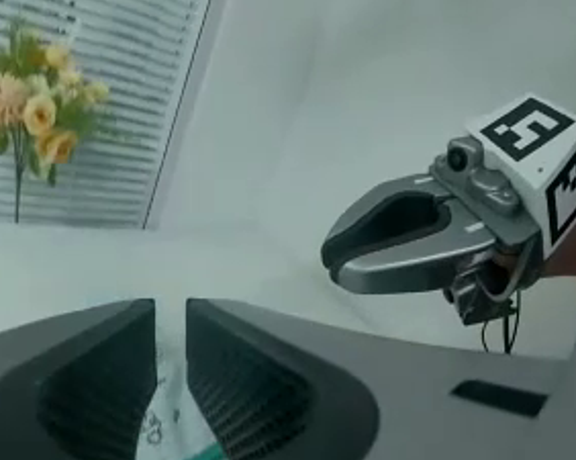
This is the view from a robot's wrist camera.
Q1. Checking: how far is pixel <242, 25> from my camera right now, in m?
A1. approximately 0.499m

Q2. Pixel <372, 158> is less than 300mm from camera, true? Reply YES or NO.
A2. NO

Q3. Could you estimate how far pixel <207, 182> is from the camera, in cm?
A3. approximately 63.8cm

